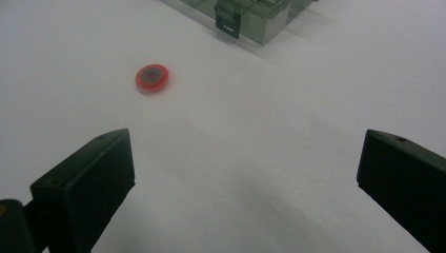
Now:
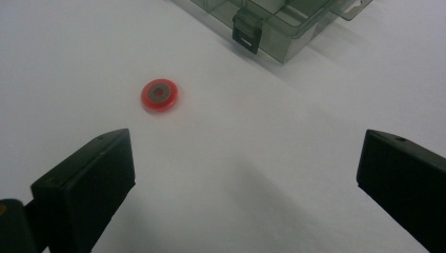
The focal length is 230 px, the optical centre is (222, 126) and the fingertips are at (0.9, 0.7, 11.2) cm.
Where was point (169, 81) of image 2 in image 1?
[161, 66]
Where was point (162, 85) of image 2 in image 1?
[154, 70]
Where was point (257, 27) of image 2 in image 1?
[236, 13]
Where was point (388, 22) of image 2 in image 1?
[355, 5]
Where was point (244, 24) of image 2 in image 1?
[225, 11]
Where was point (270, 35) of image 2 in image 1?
[249, 19]
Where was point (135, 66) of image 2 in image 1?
[129, 56]
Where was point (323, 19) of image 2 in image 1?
[295, 3]
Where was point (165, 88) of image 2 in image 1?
[157, 72]
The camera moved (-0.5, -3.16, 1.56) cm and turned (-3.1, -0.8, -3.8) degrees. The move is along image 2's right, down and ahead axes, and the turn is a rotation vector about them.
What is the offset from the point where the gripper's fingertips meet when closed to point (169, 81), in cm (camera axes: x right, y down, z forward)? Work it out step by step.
Same point in image 1: (161, 66)
Lens distortion: small
With the camera's turn undone = (161, 66) rotated by (3.1, 0.8, 3.8) degrees = (168, 49)
Parallax in y = 49 - 81 = -32 px
Pixels from centre = 49 - 126 = -77 px
Depth = (focal length · move down - pixels from centre · move ahead) / parallax = (230 · (-3.16) - (-77) · 1.56) / (-32) = (-726.8 - (-120.12)) / (-32) = -606.68 / (-32) = 19.0 cm
Right of the camera = (x - centre x) · depth / focal length = (169 - 222) · 19.0 / 230 = -4.4 cm
Down from the camera = (y - centre y) · depth / focal length = (81 - 126) · 19.0 / 230 = -3.7 cm
Offset = (right, down, depth) - fingertips = (-4.4, -3.7, 19.0) - (0.9, 0.7, 11.2) = (-5.3, -4.4, 7.8) cm
Between the fingers? no
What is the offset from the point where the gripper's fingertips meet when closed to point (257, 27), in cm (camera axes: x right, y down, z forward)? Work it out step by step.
Same point in image 1: (236, 13)
Lens distortion: small
With the camera's turn undone = (236, 13) rotated by (3.1, 0.8, 3.8) degrees = (248, -2)
Parallax in y = -2 - 27 = -29 px
Pixels from centre = -2 - 126 = -128 px
Depth = (focal length · move down - pixels from centre · move ahead) / parallax = (230 · (-3.16) - (-128) · 1.56) / (-29) = (-726.8 - (-199.68)) / (-29) = -527.12 / (-29) = 18.2 cm
Right of the camera = (x - centre x) · depth / focal length = (257 - 222) · 18.2 / 230 = 2.8 cm
Down from the camera = (y - centre y) · depth / focal length = (27 - 126) · 18.2 / 230 = -7.8 cm
Offset = (right, down, depth) - fingertips = (2.8, -7.8, 18.2) - (0.9, 0.7, 11.2) = (1.9, -8.5, 7.0) cm
Between the fingers? no
